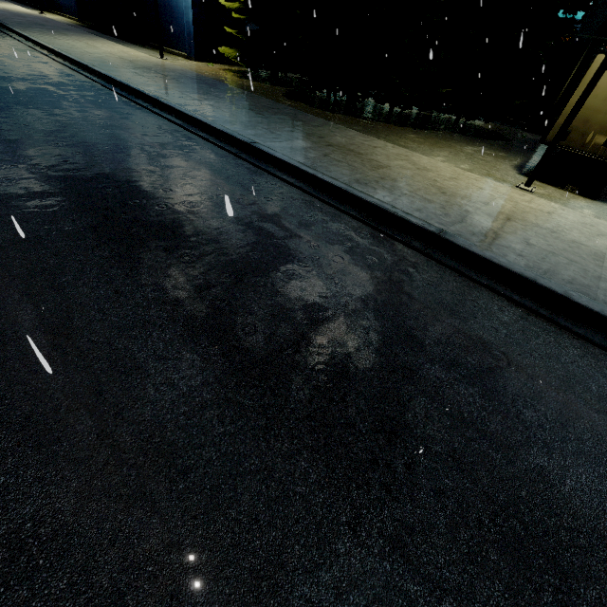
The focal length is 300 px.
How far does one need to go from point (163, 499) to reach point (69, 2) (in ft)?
161

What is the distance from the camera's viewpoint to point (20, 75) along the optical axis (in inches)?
418

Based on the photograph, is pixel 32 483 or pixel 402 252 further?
pixel 402 252

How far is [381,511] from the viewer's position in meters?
2.27

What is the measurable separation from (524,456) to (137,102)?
1327 cm

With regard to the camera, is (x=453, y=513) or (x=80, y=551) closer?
(x=80, y=551)

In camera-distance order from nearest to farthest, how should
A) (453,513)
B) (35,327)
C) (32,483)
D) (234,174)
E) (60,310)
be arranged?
(32,483), (453,513), (35,327), (60,310), (234,174)

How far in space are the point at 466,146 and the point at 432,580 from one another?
51.5 feet

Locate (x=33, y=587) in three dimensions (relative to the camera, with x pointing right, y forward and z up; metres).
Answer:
(-1.52, 1.71, -1.60)

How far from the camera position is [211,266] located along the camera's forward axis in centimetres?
418

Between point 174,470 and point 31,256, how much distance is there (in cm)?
338

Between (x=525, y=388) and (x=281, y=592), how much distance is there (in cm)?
318

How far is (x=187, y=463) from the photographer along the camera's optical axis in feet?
7.57

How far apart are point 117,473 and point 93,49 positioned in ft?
74.8

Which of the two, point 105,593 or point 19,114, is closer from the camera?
point 105,593

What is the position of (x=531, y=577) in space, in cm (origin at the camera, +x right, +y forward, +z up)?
(159, 212, -191)

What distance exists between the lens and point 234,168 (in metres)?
7.16

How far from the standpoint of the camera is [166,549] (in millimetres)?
1922

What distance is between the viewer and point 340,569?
1.99m

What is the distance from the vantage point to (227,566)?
191 cm

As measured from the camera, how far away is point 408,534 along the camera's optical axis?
219cm

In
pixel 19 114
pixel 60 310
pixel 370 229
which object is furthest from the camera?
pixel 19 114

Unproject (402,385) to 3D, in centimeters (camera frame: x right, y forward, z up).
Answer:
(104, 318, -86)
